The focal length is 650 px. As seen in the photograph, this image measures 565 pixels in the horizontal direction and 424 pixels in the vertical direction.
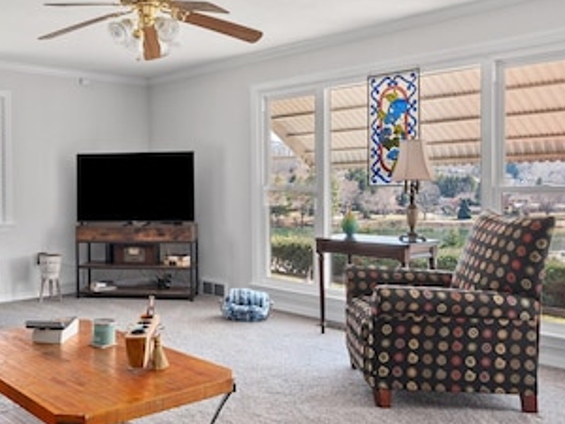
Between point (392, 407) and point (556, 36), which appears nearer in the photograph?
point (392, 407)

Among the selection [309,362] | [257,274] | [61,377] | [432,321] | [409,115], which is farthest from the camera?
[257,274]

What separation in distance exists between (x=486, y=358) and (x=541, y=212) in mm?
1432

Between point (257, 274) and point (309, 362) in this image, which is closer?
point (309, 362)

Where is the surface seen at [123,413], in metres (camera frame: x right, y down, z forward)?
(-0.53, 0.67, 2.14)

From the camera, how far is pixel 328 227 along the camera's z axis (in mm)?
5819

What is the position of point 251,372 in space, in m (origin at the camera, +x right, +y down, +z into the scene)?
(-0.21, 0.98, 4.08)

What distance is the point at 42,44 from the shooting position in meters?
5.18

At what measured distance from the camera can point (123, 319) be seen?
536cm

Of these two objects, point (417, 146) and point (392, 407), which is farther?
point (417, 146)

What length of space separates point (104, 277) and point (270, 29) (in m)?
3.33

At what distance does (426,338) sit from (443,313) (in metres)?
0.16

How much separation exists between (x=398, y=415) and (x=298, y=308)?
252cm

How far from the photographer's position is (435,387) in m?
3.57

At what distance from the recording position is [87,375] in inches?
96.3

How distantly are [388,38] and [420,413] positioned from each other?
2931 mm

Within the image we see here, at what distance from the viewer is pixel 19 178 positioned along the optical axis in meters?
6.09

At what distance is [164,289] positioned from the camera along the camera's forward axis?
256 inches

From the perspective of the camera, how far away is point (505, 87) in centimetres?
473

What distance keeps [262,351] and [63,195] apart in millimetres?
3079

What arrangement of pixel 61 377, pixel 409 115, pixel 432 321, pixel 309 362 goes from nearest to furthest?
pixel 61 377, pixel 432 321, pixel 309 362, pixel 409 115

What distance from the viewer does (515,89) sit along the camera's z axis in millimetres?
4689

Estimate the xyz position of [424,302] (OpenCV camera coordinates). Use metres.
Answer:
(0.69, 0.45, 3.49)
